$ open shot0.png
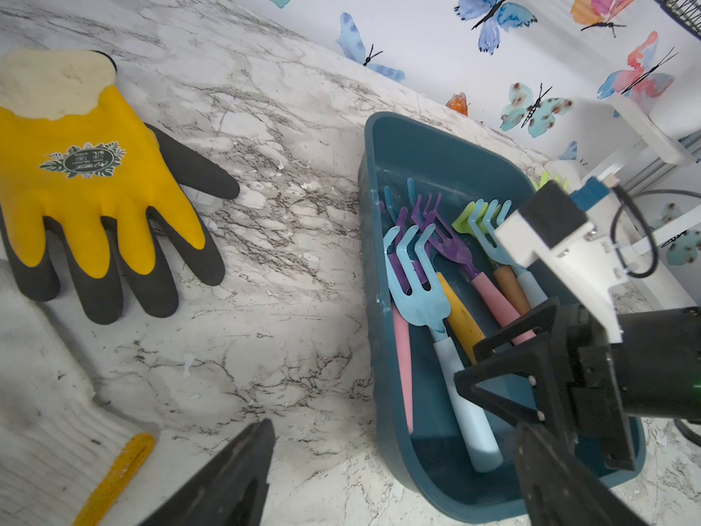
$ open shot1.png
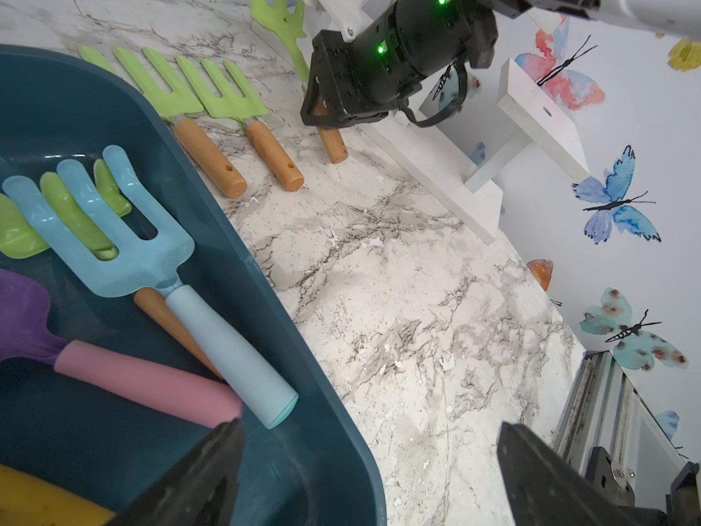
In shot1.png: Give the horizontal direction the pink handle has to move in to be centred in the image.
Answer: right
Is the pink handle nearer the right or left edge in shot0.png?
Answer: right
